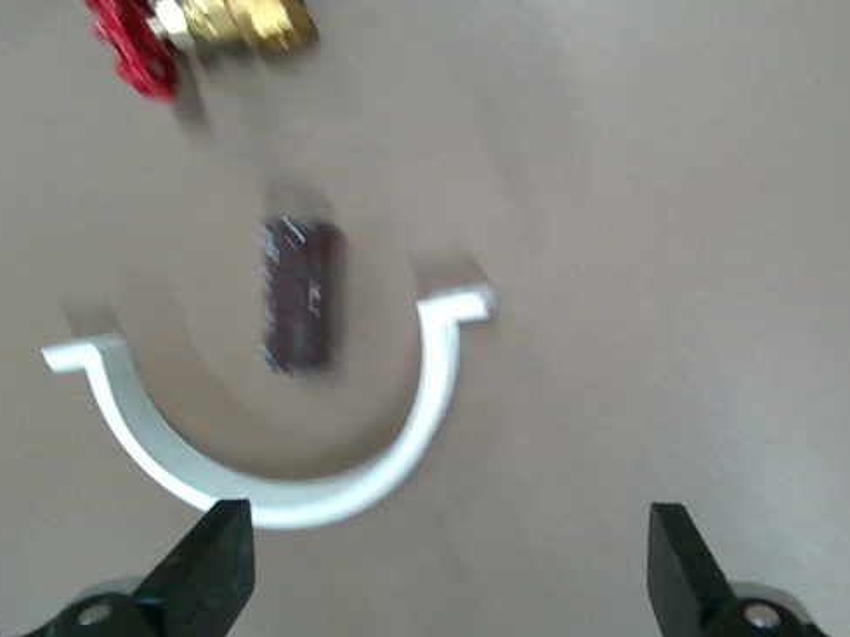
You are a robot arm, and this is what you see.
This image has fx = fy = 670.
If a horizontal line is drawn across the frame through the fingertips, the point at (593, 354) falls above it.
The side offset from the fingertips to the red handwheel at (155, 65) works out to 12.1cm left.
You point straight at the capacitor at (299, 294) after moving 6.9cm left and 4.9cm up.
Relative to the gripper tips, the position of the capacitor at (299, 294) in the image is higher.
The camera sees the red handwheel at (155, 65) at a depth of 25.9cm.
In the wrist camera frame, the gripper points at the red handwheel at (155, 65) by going up.
